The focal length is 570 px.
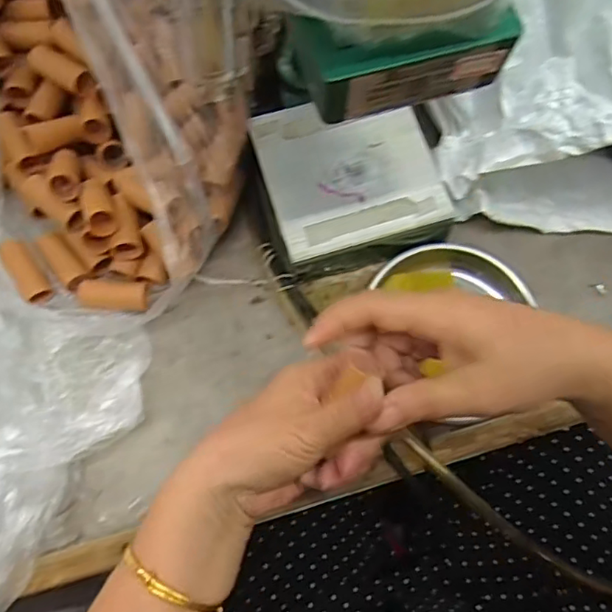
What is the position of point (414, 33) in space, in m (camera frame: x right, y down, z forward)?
(0.046, -0.115, 0.243)

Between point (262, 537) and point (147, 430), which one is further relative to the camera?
point (262, 537)

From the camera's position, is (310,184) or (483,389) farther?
(310,184)

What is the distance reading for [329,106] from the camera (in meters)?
0.267

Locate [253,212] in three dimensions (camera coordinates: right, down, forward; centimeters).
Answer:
(-4.1, -7.2, 44.6)

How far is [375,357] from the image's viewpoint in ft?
1.044

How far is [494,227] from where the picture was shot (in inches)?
17.58

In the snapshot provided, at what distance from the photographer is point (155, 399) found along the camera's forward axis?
16.24 inches

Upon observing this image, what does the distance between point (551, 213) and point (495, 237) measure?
5.0cm

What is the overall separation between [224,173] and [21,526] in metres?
0.259

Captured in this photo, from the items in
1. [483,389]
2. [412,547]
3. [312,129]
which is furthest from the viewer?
[412,547]

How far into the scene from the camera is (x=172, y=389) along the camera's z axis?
1.365 feet

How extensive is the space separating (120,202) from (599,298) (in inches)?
14.46

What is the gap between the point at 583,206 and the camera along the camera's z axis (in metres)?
0.449

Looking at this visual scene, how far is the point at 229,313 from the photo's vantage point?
433 millimetres

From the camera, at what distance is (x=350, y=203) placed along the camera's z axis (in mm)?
411

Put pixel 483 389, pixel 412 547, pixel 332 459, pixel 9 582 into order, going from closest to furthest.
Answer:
pixel 483 389 → pixel 332 459 → pixel 9 582 → pixel 412 547

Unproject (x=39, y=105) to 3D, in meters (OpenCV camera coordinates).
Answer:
(-0.204, -0.154, 0.440)

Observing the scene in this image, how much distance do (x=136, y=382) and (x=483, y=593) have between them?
31.3 centimetres

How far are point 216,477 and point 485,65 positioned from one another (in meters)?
0.237

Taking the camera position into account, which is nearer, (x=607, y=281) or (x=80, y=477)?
(x=80, y=477)

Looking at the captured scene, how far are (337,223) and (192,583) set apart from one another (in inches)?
9.57

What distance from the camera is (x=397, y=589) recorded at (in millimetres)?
468
